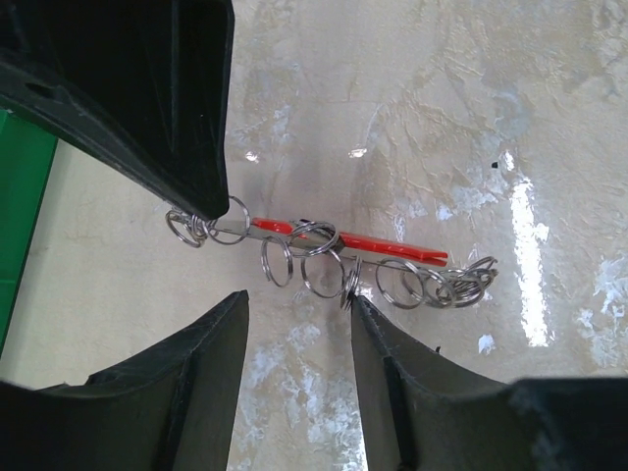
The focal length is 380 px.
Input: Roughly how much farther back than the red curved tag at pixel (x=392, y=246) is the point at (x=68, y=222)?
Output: Roughly 8.3 centimetres
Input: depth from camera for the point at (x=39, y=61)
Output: Roughly 8.1 centimetres
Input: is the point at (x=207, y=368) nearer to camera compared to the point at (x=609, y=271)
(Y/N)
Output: Y
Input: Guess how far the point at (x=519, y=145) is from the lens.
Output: Roughly 22.3 centimetres
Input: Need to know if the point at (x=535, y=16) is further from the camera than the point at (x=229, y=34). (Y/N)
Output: Y
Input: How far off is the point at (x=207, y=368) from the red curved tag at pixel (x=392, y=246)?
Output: Roughly 14.8 centimetres
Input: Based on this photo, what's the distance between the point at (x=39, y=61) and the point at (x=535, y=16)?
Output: Roughly 26.8 centimetres
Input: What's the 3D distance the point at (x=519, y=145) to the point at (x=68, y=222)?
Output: Roughly 33.1 centimetres
